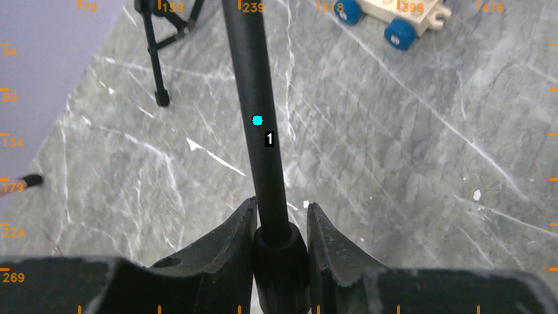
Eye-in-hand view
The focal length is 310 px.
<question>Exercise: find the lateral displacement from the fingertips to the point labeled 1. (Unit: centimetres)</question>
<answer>Left: 0.7 centimetres.</answer>
